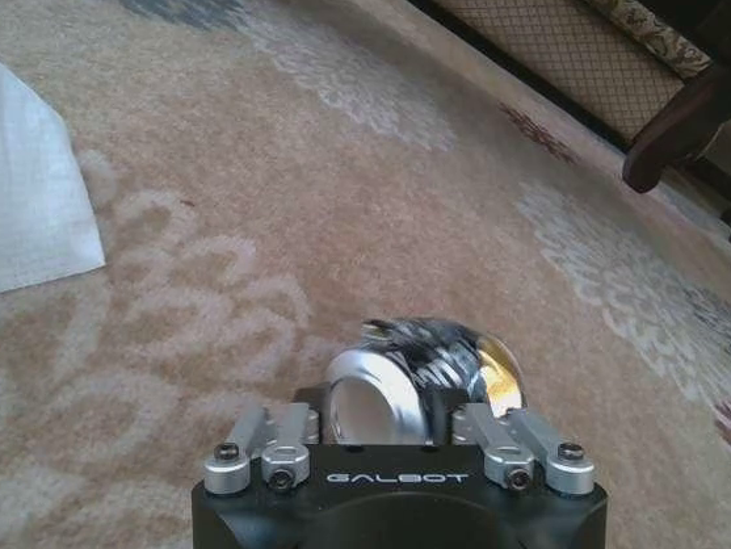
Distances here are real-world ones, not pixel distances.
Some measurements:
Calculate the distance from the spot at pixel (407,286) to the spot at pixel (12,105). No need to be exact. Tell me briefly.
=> About 25 centimeters, straight-line.
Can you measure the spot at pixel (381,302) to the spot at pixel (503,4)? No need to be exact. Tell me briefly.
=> I'd say 145 centimeters.
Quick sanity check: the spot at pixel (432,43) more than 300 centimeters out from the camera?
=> no
